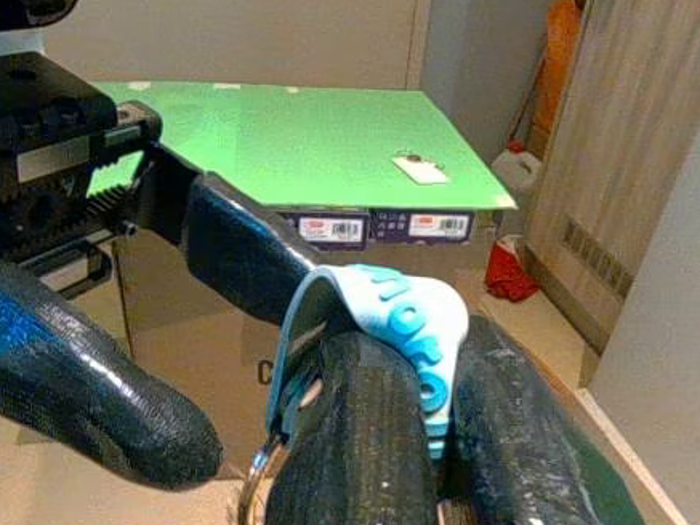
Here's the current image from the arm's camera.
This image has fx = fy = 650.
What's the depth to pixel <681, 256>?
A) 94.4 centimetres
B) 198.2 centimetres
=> A) 94.4 centimetres
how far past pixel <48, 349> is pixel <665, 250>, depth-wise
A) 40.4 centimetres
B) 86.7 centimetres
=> B) 86.7 centimetres
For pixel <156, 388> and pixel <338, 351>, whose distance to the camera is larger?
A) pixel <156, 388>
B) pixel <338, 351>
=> A) pixel <156, 388>
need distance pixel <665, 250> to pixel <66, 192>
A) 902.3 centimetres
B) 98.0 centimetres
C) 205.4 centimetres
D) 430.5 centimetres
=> B) 98.0 centimetres
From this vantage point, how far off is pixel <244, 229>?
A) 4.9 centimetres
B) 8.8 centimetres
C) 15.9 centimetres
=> C) 15.9 centimetres
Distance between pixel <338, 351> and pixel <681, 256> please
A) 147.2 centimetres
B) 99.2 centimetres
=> B) 99.2 centimetres
